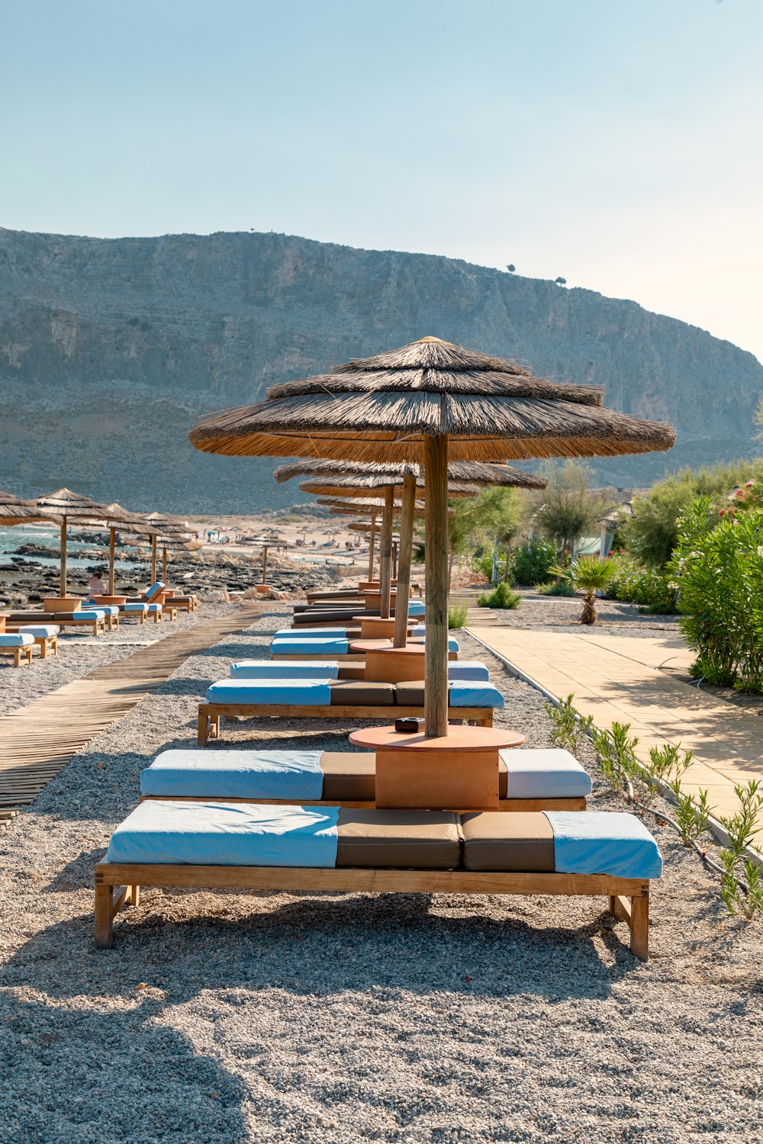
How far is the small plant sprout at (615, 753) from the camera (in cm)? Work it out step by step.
Edge pixels: (612, 722), (626, 789)
Real size ≈ 39.6 cm
Apparent size = √((626 - 612)² + (789 - 722)²) = 68 px
Focal length ≈ 900 px
Distance = focal length × real size / apparent size = 900 × 39.6 / 68 = 524.1 cm
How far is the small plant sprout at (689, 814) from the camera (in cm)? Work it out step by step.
Edge pixels: (685, 794), (690, 847)
Real size ≈ 25.3 cm
Apparent size = √((690 - 685)² + (847 - 794)²) = 53 px
Distance = focal length × real size / apparent size = 900 × 25.3 / 53 = 429.6 cm
